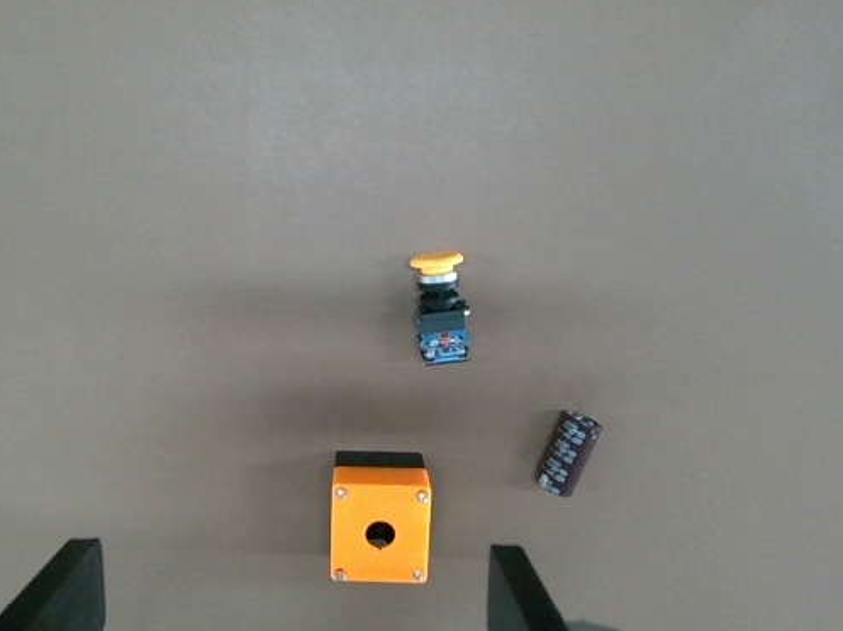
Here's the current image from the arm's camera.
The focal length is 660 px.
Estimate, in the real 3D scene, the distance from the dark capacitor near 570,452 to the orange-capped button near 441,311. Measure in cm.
about 15.1 cm

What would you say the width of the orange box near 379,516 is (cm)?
about 7.4 cm

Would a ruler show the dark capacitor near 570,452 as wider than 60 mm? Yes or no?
no

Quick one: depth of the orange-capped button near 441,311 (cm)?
about 48.0 cm

